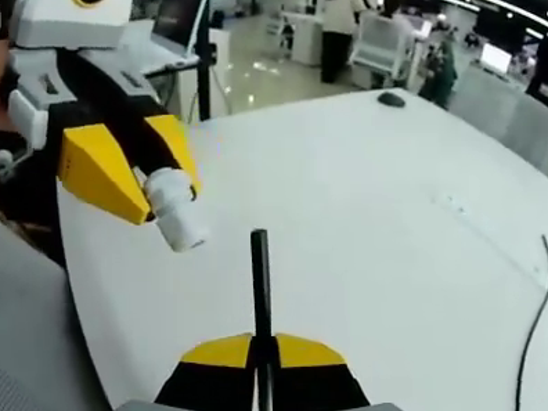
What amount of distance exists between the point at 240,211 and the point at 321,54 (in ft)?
11.587

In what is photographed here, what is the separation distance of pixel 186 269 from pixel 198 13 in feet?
1.528

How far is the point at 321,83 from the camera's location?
3411mm

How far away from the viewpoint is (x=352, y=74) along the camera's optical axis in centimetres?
332.7

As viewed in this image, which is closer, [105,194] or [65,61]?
[105,194]

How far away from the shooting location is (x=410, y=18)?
259.1 cm

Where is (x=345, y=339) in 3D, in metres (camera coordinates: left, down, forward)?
(-0.078, 0.143, 0.284)

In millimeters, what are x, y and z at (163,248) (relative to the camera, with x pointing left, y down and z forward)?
(139, 56, 351)

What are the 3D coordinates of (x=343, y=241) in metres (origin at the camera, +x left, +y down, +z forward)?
(-0.097, 0.050, 0.395)

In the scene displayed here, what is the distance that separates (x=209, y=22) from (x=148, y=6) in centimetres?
496.3

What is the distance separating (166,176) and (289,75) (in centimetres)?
388.1

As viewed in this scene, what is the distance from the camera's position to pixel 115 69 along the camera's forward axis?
0.476ft

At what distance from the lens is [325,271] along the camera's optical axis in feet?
1.156

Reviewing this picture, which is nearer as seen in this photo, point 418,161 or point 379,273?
point 379,273

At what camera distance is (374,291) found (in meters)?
0.335

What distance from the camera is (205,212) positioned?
411 mm

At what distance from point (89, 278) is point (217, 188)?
23.8 cm

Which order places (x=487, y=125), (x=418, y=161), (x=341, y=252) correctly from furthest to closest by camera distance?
(x=487, y=125) > (x=418, y=161) > (x=341, y=252)

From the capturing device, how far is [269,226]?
15.90 inches

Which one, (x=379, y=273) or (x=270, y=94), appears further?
(x=270, y=94)

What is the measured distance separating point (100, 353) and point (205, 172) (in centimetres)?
33.2

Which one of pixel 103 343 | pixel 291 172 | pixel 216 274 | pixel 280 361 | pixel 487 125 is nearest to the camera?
pixel 280 361

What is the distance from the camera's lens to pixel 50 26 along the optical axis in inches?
4.12
